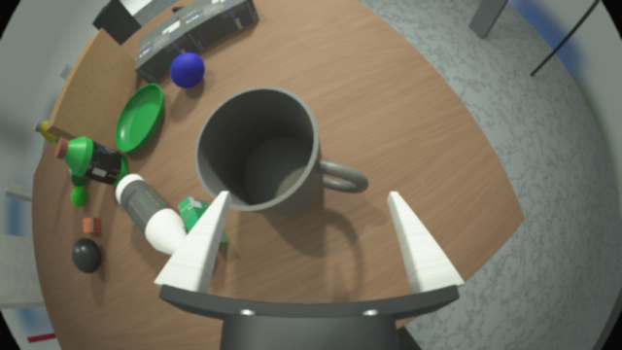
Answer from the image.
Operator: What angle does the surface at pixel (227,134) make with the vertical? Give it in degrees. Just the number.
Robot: 0
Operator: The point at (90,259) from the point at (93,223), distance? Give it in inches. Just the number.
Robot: 2.8
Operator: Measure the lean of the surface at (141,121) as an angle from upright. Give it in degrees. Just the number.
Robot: 90
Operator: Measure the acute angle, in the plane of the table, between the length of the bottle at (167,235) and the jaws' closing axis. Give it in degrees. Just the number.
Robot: 29
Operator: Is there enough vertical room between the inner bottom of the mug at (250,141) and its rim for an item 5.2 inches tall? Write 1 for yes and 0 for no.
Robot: 0
